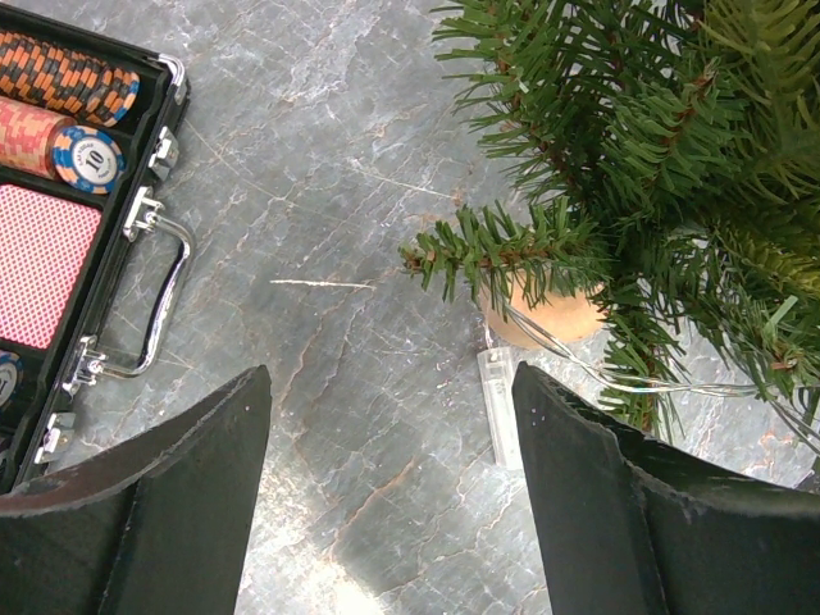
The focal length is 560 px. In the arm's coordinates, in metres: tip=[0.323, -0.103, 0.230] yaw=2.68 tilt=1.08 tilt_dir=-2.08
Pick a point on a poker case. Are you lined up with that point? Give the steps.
Poker case: at (64, 368)
Spot straight below the gripper: (366, 403)
Error right in the image ≈ -0.171 m
Error up in the image ≈ 0.018 m
Image right, in the arm's axes = (cos(yaw), sin(yaw)) = (cos(2.68), sin(2.68)) = (-0.895, 0.445)
Image up, in the arm's axes = (-sin(yaw), cos(yaw)) = (-0.445, -0.895)
Move = error right · image right + error up · image up = -0.171 · (-0.895, 0.445) + 0.018 · (-0.445, -0.895) = (0.145, -0.092) m
New position = tip + move = (0.323, -0.103) + (0.145, -0.092) = (0.468, -0.195) m
Length of the move = √(0.145² + (-0.092)²) = 0.172 m
Lined up (within 0.02 m)? 0.172 ≥ 0.02, so no
